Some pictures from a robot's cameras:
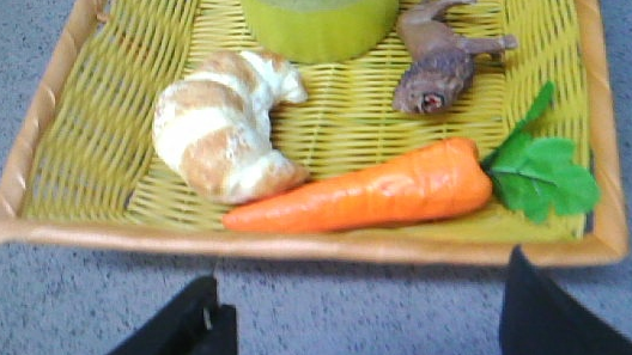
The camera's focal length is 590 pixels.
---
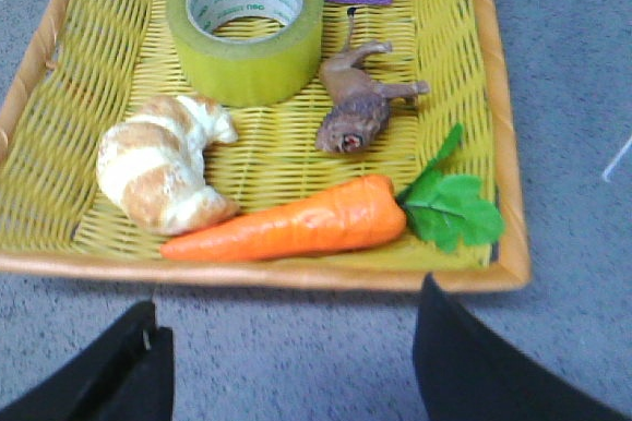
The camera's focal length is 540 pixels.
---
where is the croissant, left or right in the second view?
Left

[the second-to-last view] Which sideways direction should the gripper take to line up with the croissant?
Left

